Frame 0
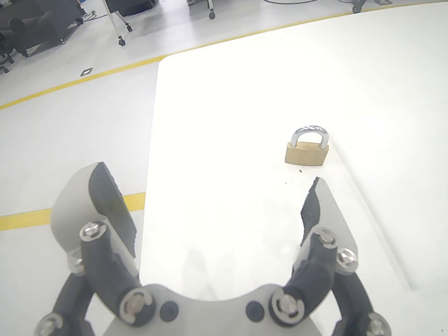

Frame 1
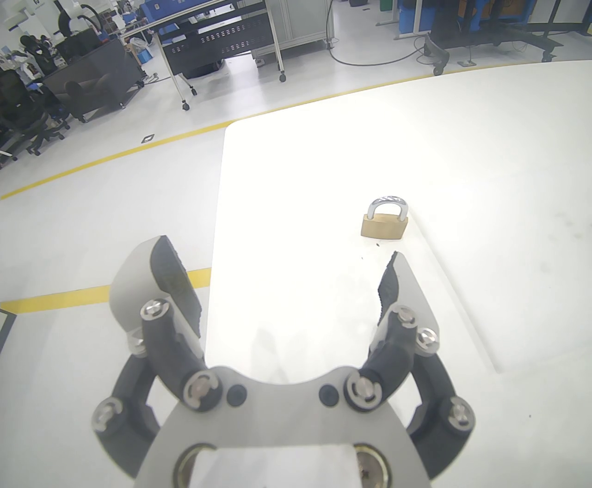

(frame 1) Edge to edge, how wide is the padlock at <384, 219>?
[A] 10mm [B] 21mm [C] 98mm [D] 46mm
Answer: [D] 46mm
